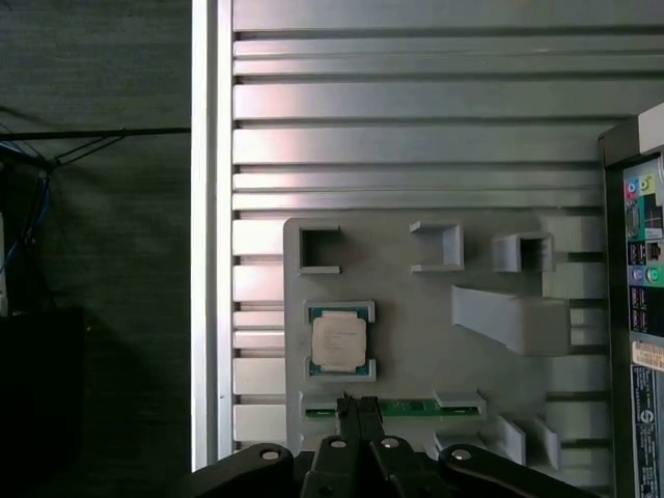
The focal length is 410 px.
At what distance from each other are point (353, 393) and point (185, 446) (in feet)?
3.409

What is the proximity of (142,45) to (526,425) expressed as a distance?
1409 mm

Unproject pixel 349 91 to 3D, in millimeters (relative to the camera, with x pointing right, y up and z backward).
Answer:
(17, 142, -360)

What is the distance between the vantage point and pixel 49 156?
1.152 meters

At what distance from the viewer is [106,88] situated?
1.246 metres

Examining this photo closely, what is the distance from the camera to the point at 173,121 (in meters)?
1.234

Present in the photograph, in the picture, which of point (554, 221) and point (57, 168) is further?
point (57, 168)

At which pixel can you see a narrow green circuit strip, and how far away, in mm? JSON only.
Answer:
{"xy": [410, 408], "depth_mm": 330}

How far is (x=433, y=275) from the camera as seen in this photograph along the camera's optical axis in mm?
347

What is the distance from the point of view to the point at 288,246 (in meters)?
0.351

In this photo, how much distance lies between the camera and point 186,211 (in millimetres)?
1216

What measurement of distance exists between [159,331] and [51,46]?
0.944 meters

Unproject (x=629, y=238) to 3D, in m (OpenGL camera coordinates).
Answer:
(0.243, 0.012, -0.330)

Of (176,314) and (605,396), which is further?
(176,314)

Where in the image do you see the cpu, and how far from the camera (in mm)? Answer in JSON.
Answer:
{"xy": [340, 342], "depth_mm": 332}

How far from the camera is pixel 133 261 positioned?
1.212 meters

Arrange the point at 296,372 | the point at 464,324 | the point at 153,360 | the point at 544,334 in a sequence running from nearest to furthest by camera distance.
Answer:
the point at 544,334, the point at 464,324, the point at 296,372, the point at 153,360

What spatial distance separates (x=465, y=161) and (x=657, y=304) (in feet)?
0.594

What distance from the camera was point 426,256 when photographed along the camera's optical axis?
348 mm
